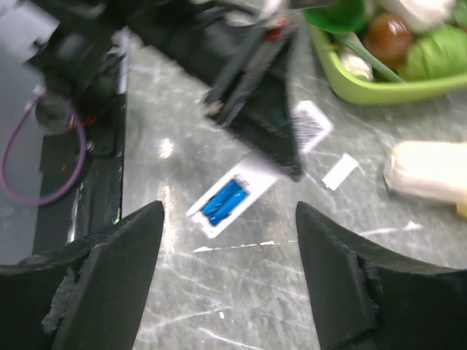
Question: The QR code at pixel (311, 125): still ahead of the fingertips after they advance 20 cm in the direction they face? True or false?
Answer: false

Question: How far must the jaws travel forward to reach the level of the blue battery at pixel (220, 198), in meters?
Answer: Approx. 0.069 m.

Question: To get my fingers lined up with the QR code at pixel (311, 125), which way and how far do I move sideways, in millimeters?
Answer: Approximately 69 mm right.

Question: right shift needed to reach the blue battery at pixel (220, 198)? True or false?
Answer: false

